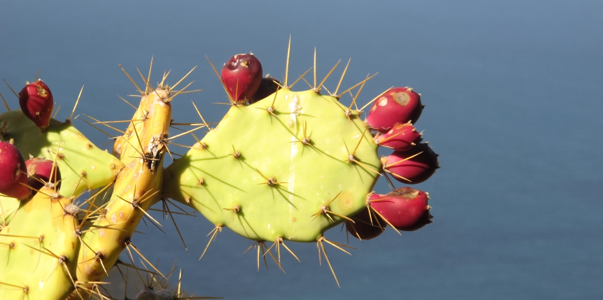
How far back from the lens is the cactus segment located at (280, 168) (millimetres)?
=> 795
depth check: the surface at (27, 98) vs the surface at (64, 231), which is farther
=> surface at (27, 98)
Compute the depth of the red prickly pear fruit located at (403, 208) in camera coordinates. Measure in millimetres.
=> 756
